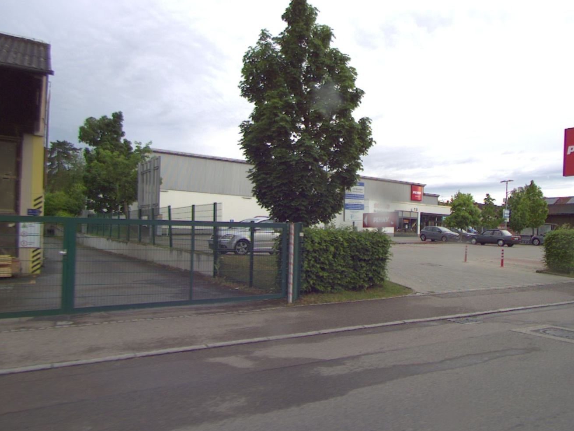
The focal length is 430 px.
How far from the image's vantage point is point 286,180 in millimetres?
12468

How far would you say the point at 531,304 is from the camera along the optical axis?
10.1 metres

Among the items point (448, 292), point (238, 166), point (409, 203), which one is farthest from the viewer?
point (409, 203)

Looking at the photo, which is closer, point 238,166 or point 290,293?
point 290,293

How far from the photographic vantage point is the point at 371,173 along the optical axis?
57.4 metres

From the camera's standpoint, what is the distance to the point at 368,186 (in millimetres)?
57411

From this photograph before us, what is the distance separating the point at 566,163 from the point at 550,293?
976 centimetres

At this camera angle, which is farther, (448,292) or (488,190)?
(488,190)

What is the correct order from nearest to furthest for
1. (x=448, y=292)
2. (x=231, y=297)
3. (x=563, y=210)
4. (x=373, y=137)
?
1. (x=231, y=297)
2. (x=448, y=292)
3. (x=373, y=137)
4. (x=563, y=210)

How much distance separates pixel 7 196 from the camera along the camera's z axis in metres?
13.7

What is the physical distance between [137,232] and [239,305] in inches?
637

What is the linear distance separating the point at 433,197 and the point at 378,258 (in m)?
55.6

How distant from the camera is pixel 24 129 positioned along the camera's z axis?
45.8 feet

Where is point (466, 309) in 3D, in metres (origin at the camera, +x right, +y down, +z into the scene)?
(3.87, 1.94, 9.16)

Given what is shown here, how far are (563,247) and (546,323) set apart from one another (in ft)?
35.9

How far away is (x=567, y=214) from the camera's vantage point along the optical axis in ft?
231

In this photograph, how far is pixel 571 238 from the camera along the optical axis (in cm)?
1664

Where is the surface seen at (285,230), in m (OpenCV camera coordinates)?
(-0.03, 0.35, 10.28)

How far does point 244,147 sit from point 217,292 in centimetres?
619

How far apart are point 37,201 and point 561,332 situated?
48.1 feet

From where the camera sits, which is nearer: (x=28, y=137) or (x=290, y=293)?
(x=290, y=293)

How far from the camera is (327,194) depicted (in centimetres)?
1242

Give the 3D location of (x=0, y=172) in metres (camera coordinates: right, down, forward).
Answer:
(-8.94, -1.28, 13.56)
